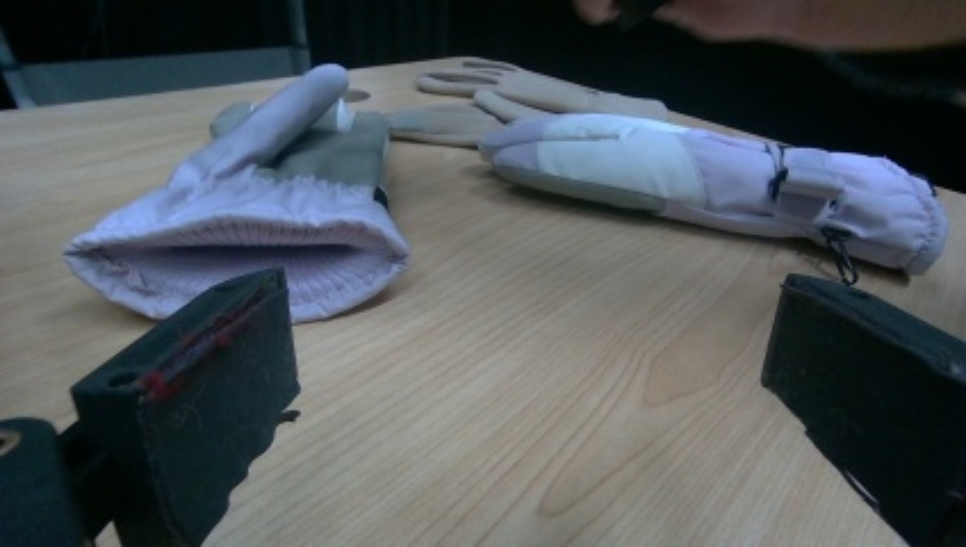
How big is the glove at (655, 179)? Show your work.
True span ≈ 24.6 cm
Endpoints: (482, 151), (945, 226)
Span in the image = √((945 − 482)² + (226 − 151)²) = 469 px
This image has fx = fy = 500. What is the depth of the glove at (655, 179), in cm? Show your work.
Distance from the camera = focal length × true span / span in the image = 500 × 24.6 / 469 = 26.2 cm
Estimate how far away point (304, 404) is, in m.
0.16
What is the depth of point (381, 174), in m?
0.26
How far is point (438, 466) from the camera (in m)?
0.15
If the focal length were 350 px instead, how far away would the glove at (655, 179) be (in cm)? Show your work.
Distance from the camera = focal length × true span / span in the image = 350 × 24.6 / 469 = 18.4 cm
